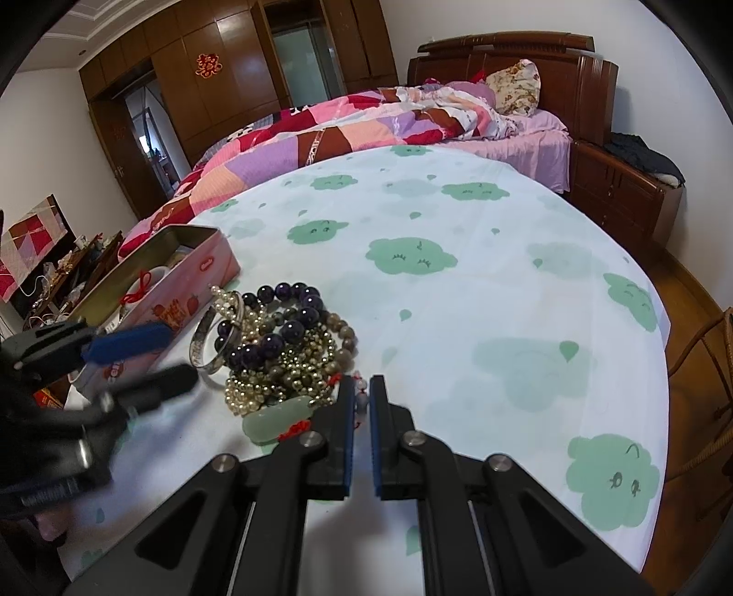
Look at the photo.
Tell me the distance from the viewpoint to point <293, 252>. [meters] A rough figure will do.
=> The depth is 0.25 meters.
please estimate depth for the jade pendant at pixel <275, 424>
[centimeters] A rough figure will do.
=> The jade pendant at pixel <275, 424> sits about 13 centimeters away.
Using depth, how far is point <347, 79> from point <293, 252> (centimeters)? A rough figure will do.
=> Just about 331 centimeters.
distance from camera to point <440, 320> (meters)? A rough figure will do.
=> About 0.16 meters from the camera.
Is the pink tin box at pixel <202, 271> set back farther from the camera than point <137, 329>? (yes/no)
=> yes
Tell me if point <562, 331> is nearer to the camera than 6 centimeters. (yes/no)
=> no
